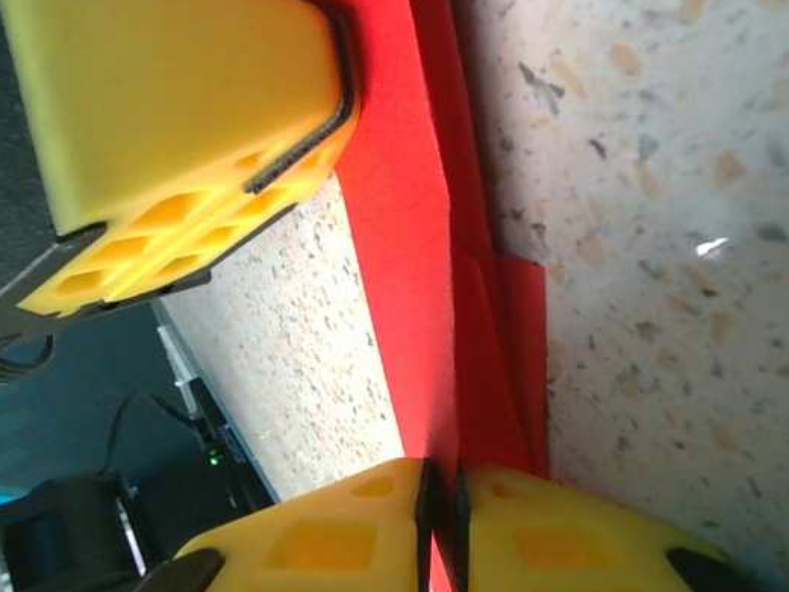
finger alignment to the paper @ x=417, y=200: 0.4 cm to the left, 4.5 cm up
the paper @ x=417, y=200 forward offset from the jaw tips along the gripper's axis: 0.6 cm
